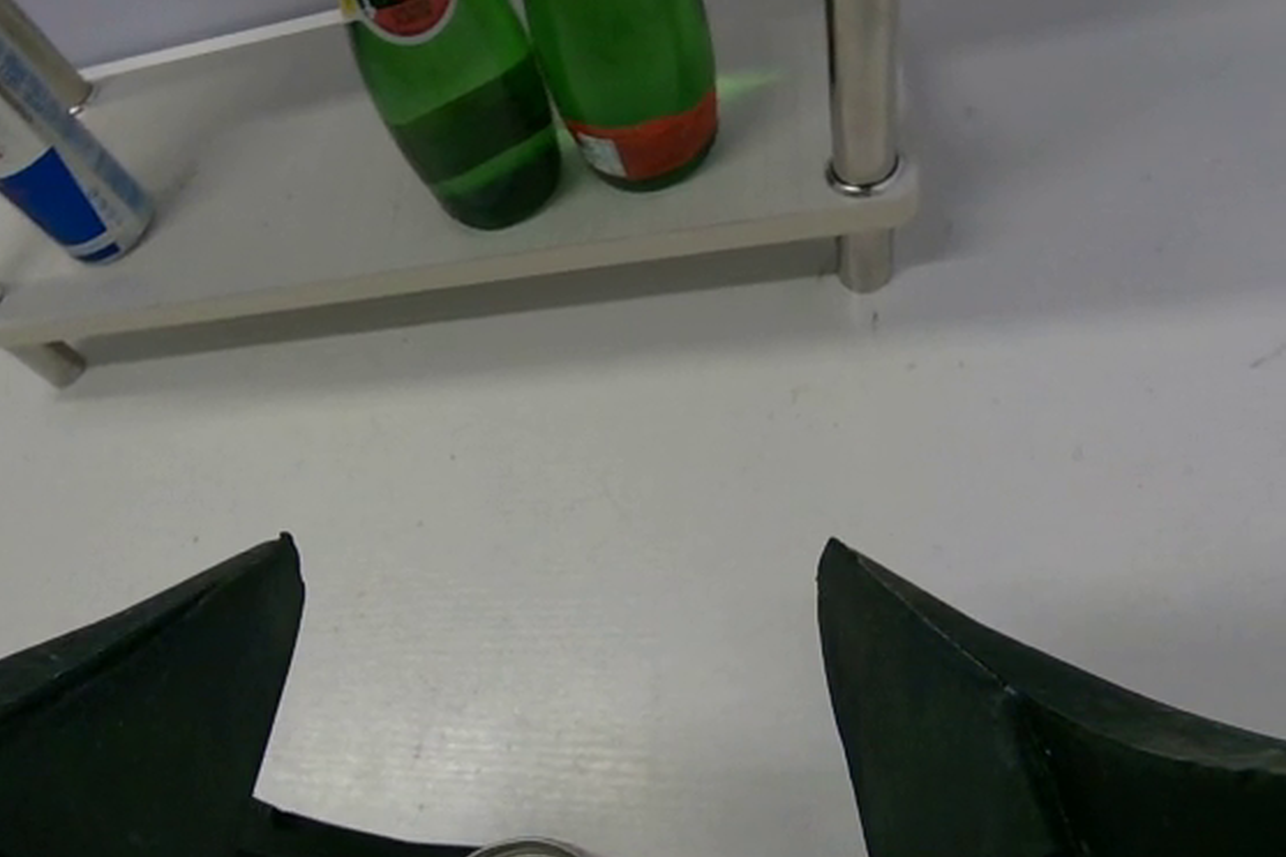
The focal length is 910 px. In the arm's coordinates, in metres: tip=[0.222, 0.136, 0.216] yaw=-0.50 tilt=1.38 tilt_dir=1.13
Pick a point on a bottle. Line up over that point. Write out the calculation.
Bottle: pixel (442, 47)
Spot straight below the gripper: (745, 780)
Offset right in the image ≈ -0.069 m
Offset up in the image ≈ 0.231 m
Image right, in the arm's axes = (cos(yaw), sin(yaw)) = (cos(-0.50), sin(-0.50)) = (0.878, -0.479)
Image up, in the arm's axes = (-sin(yaw), cos(yaw)) = (0.479, 0.878)
Move = offset right · image right + offset up · image up = -0.069 · (0.878, -0.479) + 0.231 · (0.479, 0.878) = (0.050, 0.236) m
Goal = tip + move = (0.222, 0.136) + (0.050, 0.236) = (0.272, 0.372) m
Distance to move = √(0.050² + 0.236²) = 0.241 m
Lined up already (within 0.02 m)? 0.241 ≥ 0.02, so no
